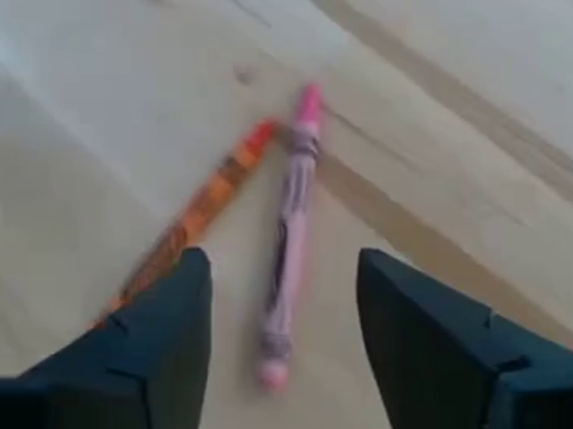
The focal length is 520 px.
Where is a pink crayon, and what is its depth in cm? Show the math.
Pixel: (276, 346)
Edge pixels: (270, 388), (312, 83)
Apparent size = sqrt((312 - 270)**2 + (388 - 83)**2) = 308 px
Actual size ~ 9.5 cm
Depth = focal length * actual size / apparent size = 520 * 9.5 / 308 = 16.0 cm
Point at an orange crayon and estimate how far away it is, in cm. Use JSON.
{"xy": [217, 192], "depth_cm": 16.4}
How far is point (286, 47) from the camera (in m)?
0.172
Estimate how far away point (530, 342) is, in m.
0.066
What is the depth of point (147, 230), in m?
0.168
